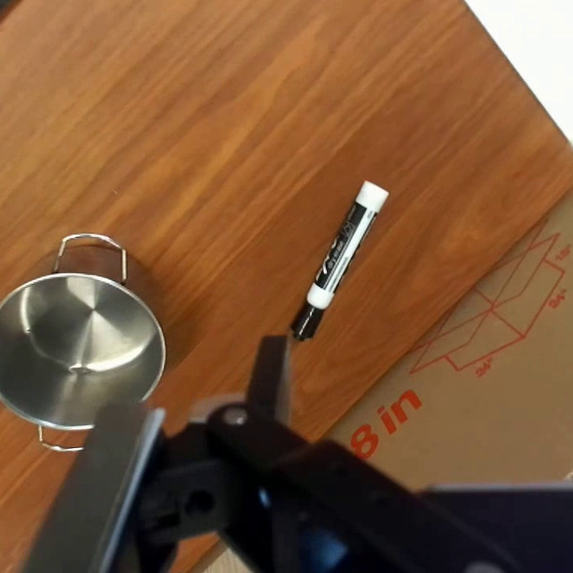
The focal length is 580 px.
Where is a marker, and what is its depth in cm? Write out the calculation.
Pixel: (340, 253)
Edges: (296, 339), (377, 186)
Size in pixels = √((377 - 296)² + (339 - 186)²) = 173 px
True size ≈ 12.2 cm
Depth = focal length × true size / size in pixels = 580 × 12.2 / 173 = 40.9 cm
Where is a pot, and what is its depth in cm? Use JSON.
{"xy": [71, 350], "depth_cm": 38.4}
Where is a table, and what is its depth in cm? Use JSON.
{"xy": [197, 150], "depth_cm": 36.5}
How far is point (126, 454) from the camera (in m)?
0.100
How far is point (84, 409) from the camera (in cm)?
35.4
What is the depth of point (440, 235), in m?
0.421
